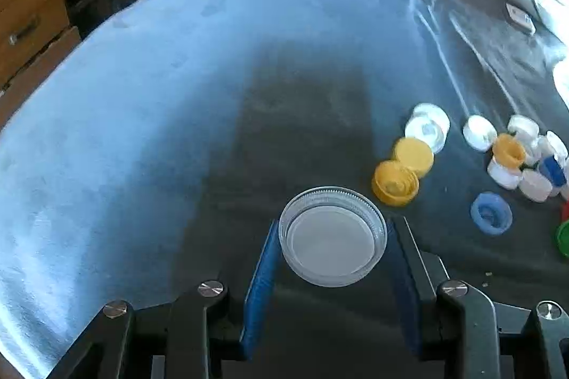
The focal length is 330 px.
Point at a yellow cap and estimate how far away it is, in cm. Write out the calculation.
Location: (413, 153)
Edges: (397, 141), (431, 167)
Size in the image = √((431 − 397)² + (167 − 141)²) = 43 px
Physical size ≈ 2.9 cm
Depth = focal length × physical size ÷ size in the image = 330 × 2.9 ÷ 43 = 22.3 cm
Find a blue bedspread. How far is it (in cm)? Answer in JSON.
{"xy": [268, 73], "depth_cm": 26.0}
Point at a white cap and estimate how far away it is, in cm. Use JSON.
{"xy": [478, 131], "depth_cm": 24.6}
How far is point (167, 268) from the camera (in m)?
0.144
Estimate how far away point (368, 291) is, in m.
0.159
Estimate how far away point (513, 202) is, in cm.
21.7
